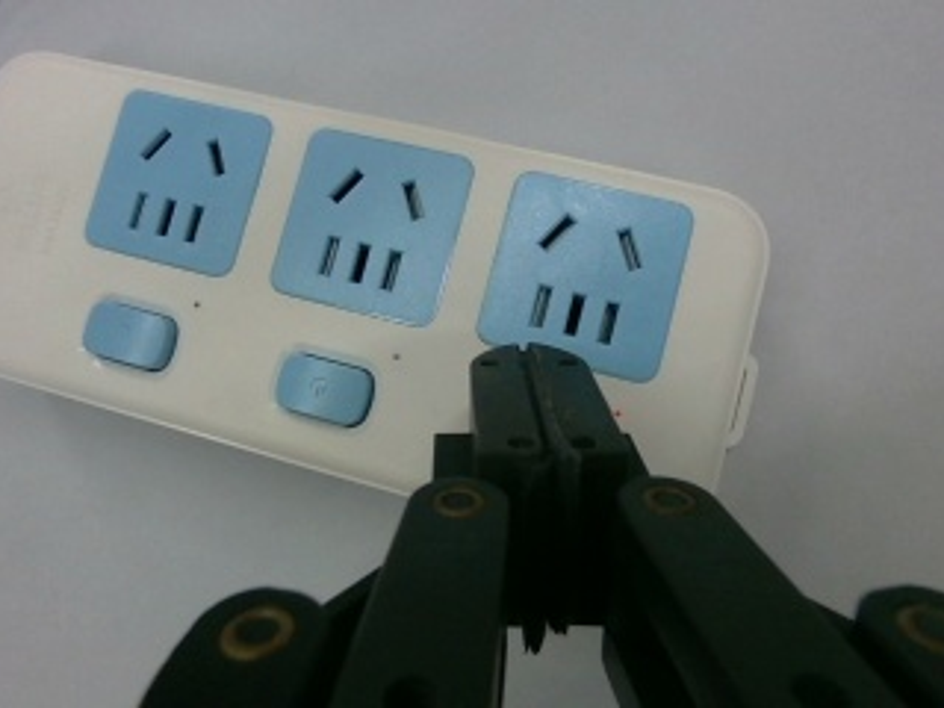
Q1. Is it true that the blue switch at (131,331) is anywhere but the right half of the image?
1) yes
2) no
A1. 1) yes

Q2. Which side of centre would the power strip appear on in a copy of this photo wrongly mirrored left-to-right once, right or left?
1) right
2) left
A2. 1) right

